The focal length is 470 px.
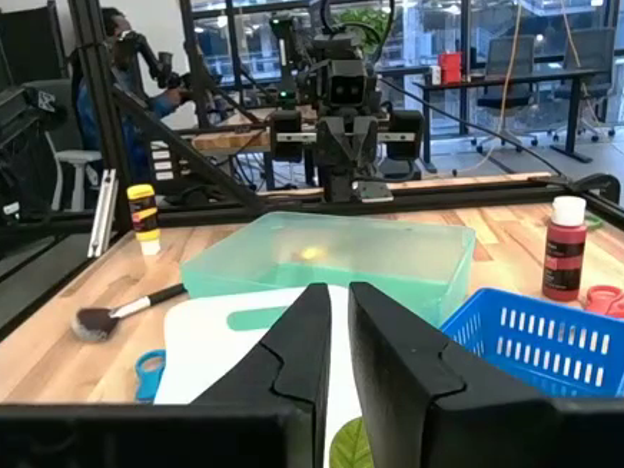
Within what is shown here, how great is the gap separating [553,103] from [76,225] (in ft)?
15.388

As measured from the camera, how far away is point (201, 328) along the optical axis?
346mm

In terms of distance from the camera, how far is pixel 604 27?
4.087 meters

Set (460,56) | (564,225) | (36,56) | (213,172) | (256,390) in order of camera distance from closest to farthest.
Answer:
(256,390) < (564,225) < (213,172) < (36,56) < (460,56)

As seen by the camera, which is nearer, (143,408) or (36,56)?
(143,408)

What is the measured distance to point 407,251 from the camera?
1.742ft

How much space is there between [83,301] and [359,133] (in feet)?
1.257

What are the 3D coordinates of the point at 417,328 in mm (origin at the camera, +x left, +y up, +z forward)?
(-18, -16, 82)

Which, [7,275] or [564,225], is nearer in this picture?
[564,225]

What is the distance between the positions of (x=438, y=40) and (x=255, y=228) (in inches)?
168.32

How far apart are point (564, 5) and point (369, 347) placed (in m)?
4.991

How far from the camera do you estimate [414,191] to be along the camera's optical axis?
80.3 cm

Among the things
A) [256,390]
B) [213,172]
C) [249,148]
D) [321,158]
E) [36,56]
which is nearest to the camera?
[256,390]

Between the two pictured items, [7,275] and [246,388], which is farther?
[7,275]

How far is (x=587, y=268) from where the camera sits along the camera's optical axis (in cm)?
52.6

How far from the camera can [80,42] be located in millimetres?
677

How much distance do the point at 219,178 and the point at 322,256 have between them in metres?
0.258

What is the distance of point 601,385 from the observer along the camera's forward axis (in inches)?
12.83

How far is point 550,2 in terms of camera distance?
13.419ft

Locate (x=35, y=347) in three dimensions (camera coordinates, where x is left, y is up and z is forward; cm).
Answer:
(27.9, -11.4, 46.1)

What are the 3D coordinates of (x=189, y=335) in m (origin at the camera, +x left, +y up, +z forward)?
(0.088, -0.073, 0.336)

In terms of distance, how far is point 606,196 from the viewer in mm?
720

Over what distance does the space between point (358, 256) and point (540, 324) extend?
240mm
